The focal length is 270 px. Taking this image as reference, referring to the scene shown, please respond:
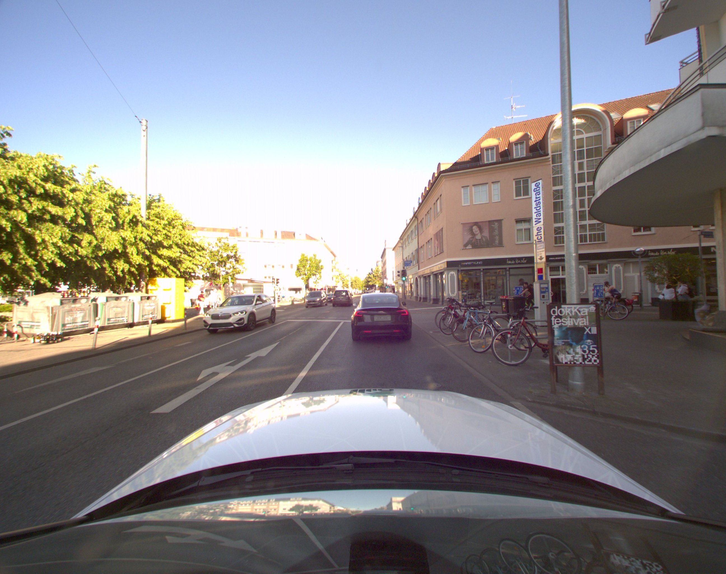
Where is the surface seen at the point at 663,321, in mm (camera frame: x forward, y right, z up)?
(10628, 11558, -1378)

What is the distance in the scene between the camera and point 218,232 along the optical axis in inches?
2779

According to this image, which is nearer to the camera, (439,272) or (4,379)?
(4,379)

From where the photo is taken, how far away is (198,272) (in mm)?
17937

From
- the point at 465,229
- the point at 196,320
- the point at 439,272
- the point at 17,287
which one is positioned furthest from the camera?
the point at 439,272

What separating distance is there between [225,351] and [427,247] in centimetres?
2618

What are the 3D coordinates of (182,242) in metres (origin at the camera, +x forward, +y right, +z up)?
(16.67, -11.37, 2.60)

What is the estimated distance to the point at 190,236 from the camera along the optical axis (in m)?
16.5

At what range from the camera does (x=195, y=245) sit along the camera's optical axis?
57.6 ft

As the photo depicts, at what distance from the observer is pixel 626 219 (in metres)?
9.18

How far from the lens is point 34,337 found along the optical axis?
9.17 metres

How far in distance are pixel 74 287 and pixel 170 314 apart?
392cm

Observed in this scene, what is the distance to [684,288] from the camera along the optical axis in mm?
11758

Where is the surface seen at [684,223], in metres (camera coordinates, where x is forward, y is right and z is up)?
(10.05, 11.71, 2.25)

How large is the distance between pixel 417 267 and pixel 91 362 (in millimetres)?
32730

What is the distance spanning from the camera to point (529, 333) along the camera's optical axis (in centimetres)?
531

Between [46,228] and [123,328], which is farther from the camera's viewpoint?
[123,328]

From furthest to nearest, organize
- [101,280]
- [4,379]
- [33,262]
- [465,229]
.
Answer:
1. [465,229]
2. [101,280]
3. [33,262]
4. [4,379]

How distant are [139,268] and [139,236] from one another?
5.30 ft

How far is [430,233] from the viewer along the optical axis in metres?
28.5

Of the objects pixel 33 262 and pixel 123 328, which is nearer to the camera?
pixel 33 262

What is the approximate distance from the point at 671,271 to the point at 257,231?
7970cm

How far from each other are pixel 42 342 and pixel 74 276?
3.84m
